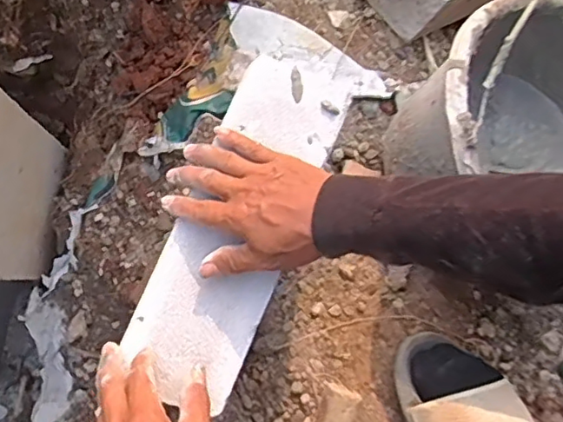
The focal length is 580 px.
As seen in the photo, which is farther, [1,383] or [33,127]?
[1,383]

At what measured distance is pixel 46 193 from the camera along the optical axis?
2.570 feet

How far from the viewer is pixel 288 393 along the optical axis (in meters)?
0.668

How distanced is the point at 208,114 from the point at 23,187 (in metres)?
0.246

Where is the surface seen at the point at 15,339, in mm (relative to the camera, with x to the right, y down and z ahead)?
(-449, 215, 962)

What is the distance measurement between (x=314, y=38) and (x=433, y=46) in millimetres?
162

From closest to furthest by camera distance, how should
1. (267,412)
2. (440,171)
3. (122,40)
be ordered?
(440,171) → (267,412) → (122,40)

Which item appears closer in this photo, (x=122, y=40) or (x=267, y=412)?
(x=267, y=412)

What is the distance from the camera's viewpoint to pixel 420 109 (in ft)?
2.086

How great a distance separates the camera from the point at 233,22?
2.379 ft

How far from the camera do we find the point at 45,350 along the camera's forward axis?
844mm

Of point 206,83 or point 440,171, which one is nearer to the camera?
point 440,171

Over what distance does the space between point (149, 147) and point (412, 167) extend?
32.0cm

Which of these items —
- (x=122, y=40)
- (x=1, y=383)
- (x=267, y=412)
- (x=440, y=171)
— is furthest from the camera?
(x=1, y=383)

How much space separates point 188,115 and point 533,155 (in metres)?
0.400

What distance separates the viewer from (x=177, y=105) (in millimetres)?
711

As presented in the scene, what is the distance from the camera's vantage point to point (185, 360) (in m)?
0.491

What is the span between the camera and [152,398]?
16.78 inches

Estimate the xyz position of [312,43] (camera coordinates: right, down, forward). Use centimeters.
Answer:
(3.8, -21.1, 70.9)

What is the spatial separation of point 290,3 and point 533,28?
28.5 centimetres

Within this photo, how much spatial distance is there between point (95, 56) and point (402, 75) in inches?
17.06

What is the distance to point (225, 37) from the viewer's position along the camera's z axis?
2.399 feet

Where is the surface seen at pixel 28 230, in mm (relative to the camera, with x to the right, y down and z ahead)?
(-336, 26, 741)
